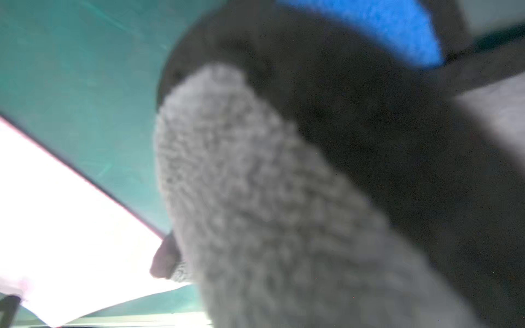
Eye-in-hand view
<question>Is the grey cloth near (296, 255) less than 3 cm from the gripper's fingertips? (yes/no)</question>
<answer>No.</answer>
